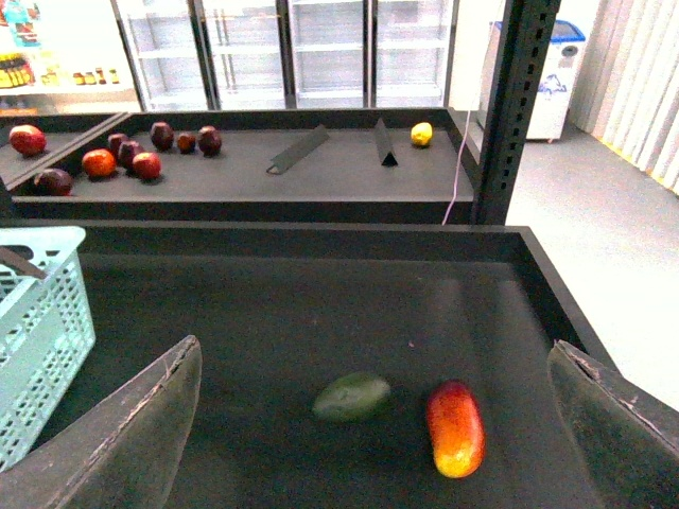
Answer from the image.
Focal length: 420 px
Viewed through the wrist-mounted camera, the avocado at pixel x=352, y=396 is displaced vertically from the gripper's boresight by 0.329 m down.
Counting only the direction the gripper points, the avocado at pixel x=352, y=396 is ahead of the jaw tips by 0.283 m.
